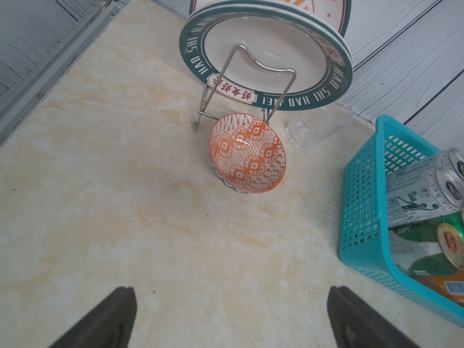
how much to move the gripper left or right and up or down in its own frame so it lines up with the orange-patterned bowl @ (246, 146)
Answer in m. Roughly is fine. right: 0.03, down: 0.03
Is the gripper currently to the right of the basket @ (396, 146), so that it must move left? no
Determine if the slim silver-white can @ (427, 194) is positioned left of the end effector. no
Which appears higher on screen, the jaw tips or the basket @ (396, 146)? the basket @ (396, 146)
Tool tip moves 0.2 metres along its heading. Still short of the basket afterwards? yes
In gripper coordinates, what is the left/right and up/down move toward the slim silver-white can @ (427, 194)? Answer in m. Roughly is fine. right: 0.28, down: 0.06
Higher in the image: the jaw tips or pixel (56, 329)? the jaw tips
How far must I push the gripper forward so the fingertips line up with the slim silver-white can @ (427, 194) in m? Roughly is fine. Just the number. 0.18
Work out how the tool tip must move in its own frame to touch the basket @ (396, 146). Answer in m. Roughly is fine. right: 0.32, down: 0.04, forward: 0.31
